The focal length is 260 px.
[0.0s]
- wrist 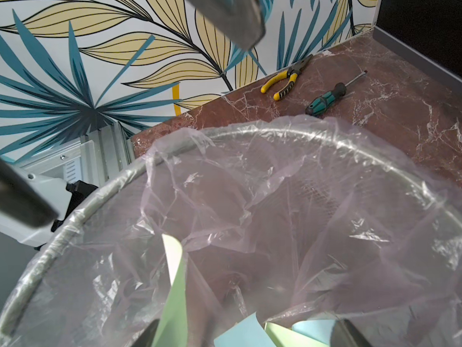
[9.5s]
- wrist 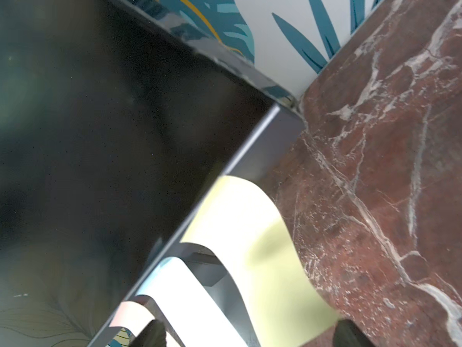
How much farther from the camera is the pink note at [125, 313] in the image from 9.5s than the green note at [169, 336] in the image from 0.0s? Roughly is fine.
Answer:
0.11 meters
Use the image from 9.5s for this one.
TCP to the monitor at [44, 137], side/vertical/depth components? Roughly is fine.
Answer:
Left by 0.07 meters, up by 0.06 meters and forward by 0.02 meters
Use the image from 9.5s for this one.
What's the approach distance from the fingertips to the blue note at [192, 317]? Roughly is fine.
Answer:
Approx. 0.04 meters
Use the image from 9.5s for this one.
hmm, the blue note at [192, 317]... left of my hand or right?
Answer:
Left
